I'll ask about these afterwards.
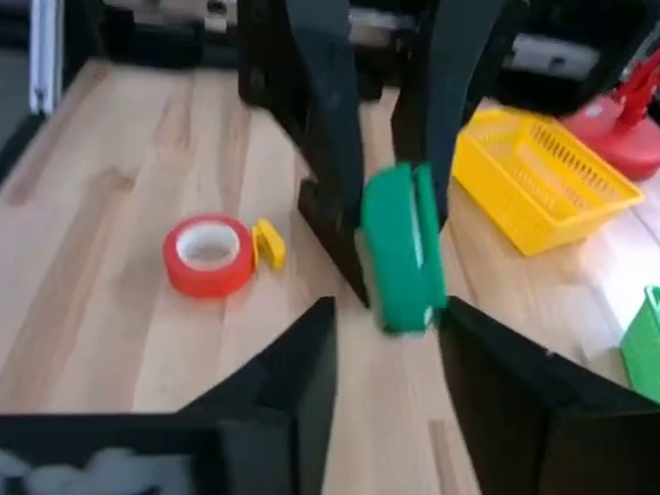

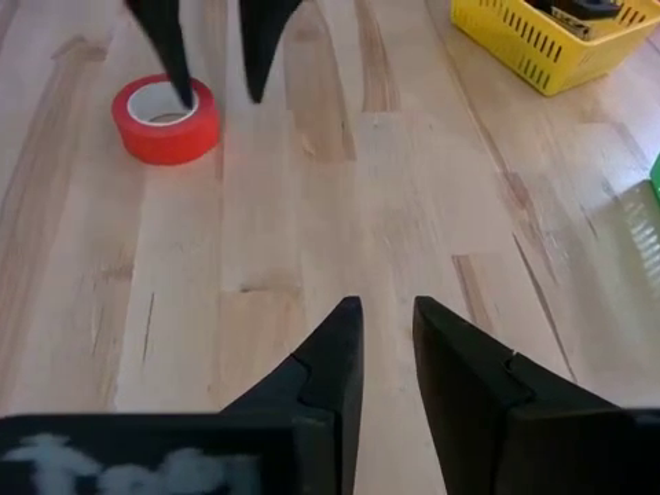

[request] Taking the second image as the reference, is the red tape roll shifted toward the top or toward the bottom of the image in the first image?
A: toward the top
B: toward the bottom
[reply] B
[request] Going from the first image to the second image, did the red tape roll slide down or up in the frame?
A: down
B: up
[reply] B
